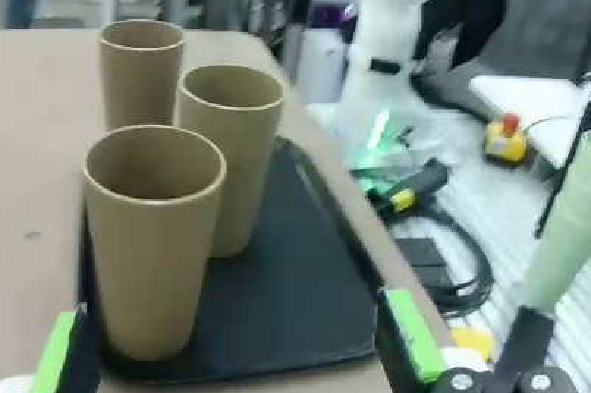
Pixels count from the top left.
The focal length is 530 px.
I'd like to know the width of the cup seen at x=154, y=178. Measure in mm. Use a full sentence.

The cup seen at x=154, y=178 is approximately 75 millimeters in width.

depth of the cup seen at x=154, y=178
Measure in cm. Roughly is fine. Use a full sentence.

The cup seen at x=154, y=178 has a depth from the camera of 36 centimeters.

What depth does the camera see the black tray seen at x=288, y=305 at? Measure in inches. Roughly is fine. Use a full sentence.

The z-distance from the camera to the black tray seen at x=288, y=305 is 17 inches.

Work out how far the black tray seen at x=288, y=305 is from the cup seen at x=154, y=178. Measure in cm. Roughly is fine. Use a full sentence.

Between the black tray seen at x=288, y=305 and the cup seen at x=154, y=178, the distance is 17 centimeters.

